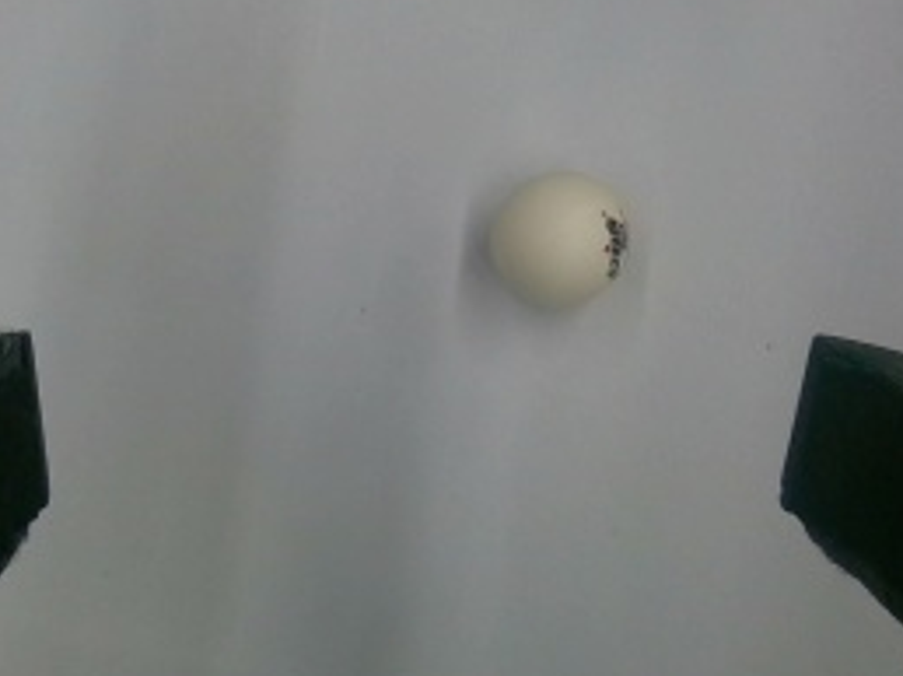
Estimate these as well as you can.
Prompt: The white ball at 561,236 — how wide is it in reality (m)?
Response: 0.037 m, roughly.

